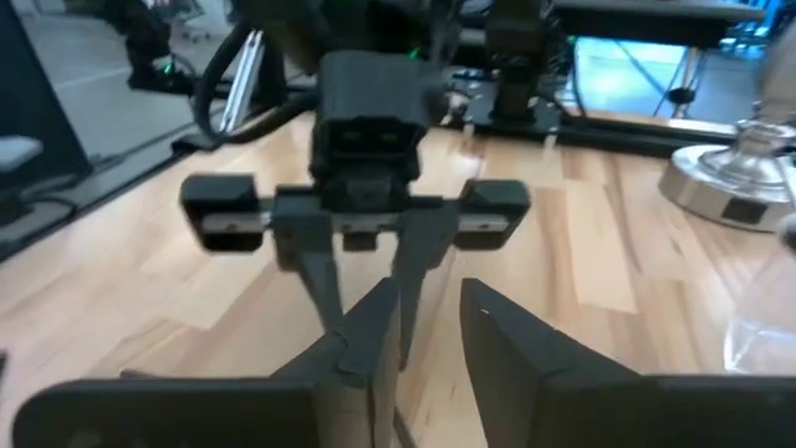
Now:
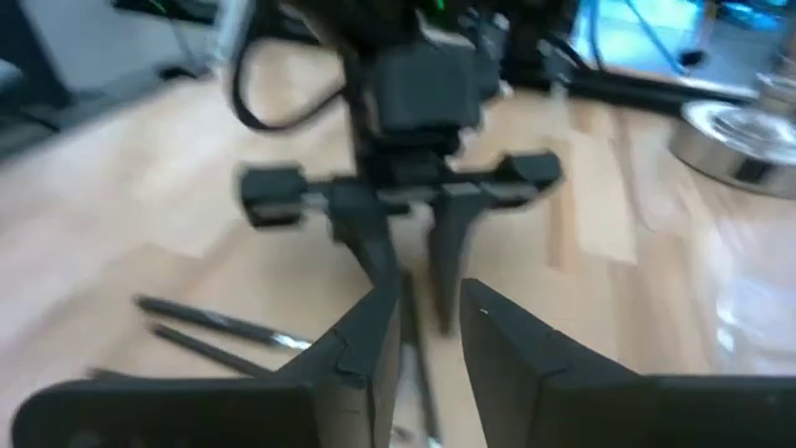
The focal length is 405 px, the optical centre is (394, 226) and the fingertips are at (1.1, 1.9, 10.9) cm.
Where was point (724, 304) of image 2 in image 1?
[725, 348]
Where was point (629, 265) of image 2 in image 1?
[630, 314]
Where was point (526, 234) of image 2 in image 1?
[521, 286]
